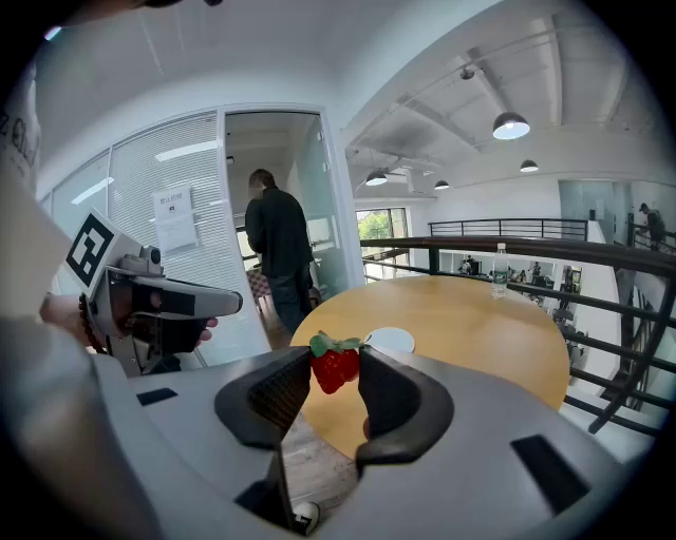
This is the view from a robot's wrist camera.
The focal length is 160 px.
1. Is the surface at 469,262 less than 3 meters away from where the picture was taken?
No
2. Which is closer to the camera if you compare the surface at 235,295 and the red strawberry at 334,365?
red strawberry at 334,365
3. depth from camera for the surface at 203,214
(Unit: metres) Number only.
0.97
